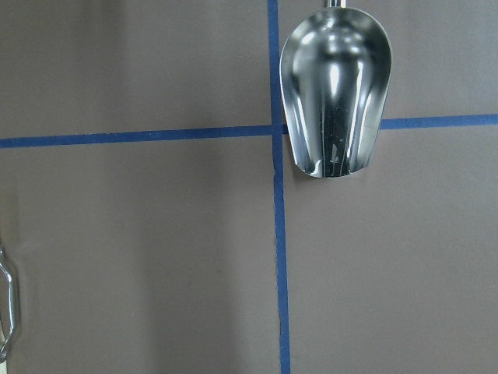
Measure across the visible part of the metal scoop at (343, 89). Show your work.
Real size ≈ 9.5 cm
Opposite edges: (280, 84), (387, 94)
Size in the image = √((387 - 280)² + (94 - 84)²) = 107 px
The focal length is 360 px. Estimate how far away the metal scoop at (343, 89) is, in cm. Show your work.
Distance = focal length · real size / size in the image = 360 · 9.5 / 107 = 32.0 cm
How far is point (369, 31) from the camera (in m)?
0.31
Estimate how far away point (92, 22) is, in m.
0.36
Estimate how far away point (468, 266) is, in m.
0.35
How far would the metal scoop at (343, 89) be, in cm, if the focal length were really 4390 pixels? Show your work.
Distance = focal length · real size / size in the image = 4390 · 9.5 / 107 = 389.8 cm
